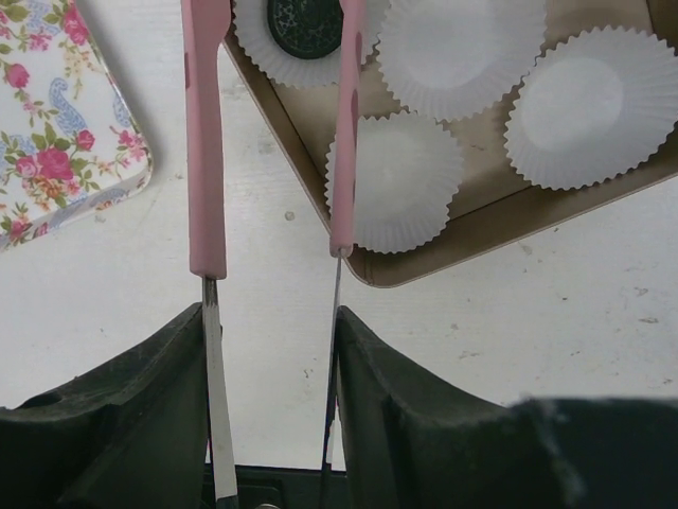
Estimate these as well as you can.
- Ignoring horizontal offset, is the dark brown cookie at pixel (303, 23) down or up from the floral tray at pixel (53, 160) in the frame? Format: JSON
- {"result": "up"}
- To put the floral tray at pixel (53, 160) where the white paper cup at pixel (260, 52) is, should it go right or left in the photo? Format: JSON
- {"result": "right"}
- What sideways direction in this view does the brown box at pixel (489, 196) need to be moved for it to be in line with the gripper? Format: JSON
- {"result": "left"}
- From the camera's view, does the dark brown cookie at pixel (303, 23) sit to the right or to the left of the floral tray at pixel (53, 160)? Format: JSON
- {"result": "right"}
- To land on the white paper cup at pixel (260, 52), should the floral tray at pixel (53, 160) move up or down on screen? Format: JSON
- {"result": "up"}
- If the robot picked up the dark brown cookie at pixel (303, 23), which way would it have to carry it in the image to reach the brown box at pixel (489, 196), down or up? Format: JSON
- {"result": "down"}
